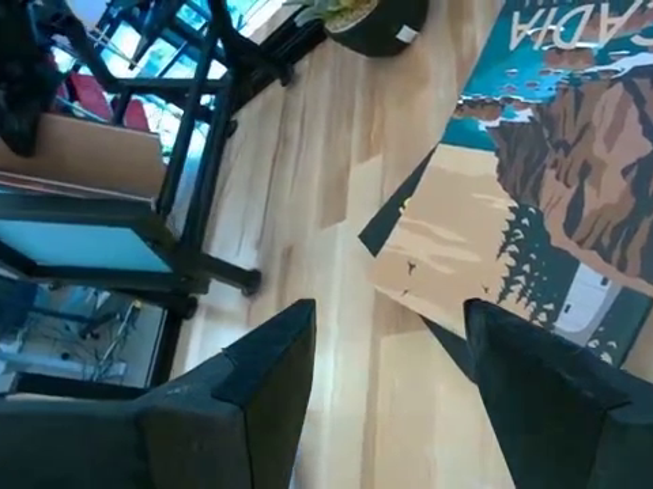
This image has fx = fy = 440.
Taken left-right from the claw, the printed paper book cover at (614, 93) is located 12.4 centimetres right.
The tool-frame vertical offset from the gripper line to the printed paper book cover at (614, 93) comes out to 5.4 centimetres up.
The axial distance from the jaws to the printed paper book cover at (614, 93) is 14.2 centimetres.
